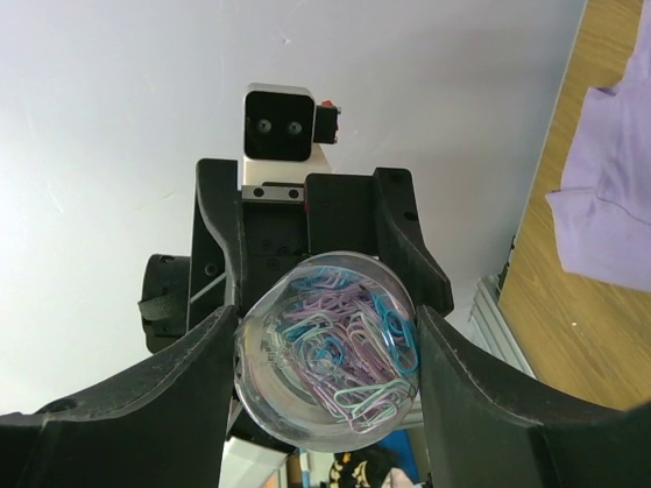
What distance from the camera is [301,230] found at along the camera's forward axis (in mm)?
258

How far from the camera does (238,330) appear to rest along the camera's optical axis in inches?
5.33

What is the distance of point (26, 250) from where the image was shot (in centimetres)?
52.9

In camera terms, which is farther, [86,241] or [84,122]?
[86,241]

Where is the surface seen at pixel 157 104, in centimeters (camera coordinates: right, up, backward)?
(-15.8, 13.2, -44.1)

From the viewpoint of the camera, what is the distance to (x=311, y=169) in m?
0.281

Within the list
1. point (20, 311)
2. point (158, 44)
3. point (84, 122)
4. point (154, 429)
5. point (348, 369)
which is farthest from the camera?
point (20, 311)

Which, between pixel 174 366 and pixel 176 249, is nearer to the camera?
pixel 174 366

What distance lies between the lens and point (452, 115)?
0.479 meters

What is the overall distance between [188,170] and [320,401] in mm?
397

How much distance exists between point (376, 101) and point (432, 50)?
71 mm

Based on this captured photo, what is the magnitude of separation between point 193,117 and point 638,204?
0.384 metres

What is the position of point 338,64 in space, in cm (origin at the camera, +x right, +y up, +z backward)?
(1.2, 16.9, -43.4)

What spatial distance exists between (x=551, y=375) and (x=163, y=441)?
19.68 inches

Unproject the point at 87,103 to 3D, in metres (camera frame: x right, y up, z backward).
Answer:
(-0.219, 0.130, -0.433)

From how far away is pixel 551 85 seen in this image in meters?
0.466

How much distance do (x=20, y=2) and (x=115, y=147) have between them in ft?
0.438

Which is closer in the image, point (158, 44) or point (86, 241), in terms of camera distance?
point (158, 44)

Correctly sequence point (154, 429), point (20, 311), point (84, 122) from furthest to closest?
1. point (20, 311)
2. point (84, 122)
3. point (154, 429)

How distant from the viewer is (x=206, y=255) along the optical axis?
231mm

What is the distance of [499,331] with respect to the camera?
1.968ft

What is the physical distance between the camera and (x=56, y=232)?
0.519 m

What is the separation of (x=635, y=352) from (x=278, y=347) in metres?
0.344
